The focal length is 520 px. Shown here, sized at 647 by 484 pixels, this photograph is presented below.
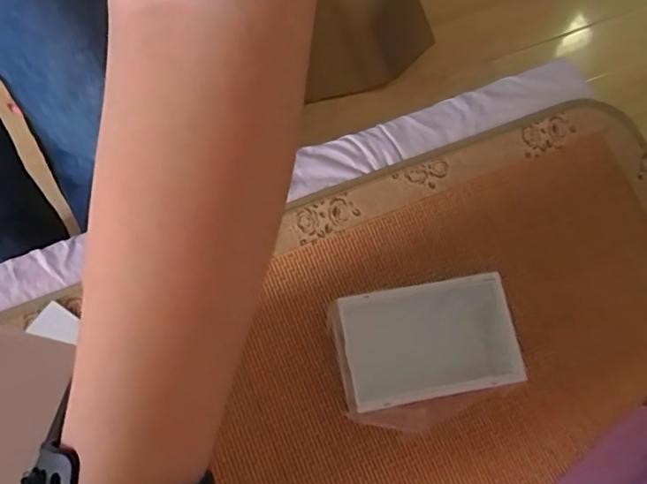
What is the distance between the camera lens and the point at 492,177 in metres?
0.675

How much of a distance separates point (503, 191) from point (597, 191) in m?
0.128

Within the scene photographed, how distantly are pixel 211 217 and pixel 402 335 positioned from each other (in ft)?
1.371

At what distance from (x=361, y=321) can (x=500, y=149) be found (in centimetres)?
31.9

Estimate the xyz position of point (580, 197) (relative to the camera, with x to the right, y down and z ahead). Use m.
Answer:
(0.340, -0.059, 0.682)

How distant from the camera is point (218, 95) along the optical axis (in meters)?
0.154

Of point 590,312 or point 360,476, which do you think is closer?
point 360,476

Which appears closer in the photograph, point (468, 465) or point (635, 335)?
point (468, 465)

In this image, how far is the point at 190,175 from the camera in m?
0.154

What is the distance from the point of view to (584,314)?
64.3 cm

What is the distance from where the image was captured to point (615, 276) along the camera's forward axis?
66.2 cm

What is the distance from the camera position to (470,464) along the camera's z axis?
1.883ft

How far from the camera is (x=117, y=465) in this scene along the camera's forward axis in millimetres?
153

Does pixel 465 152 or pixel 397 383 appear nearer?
pixel 397 383

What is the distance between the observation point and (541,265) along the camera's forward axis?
0.658 m

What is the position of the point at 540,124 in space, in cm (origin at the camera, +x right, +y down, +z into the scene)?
(28.4, -15.3, 67.5)

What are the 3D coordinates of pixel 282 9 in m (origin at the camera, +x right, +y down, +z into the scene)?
(-0.013, -0.074, 0.165)

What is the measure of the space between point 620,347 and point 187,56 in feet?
2.144

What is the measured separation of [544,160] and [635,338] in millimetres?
250

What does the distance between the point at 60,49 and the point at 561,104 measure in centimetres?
59.5

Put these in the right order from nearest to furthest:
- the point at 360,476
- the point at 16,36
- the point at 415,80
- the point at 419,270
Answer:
the point at 16,36 → the point at 360,476 → the point at 419,270 → the point at 415,80

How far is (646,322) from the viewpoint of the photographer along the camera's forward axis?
2.109 feet

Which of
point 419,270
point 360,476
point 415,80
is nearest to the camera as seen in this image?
point 360,476
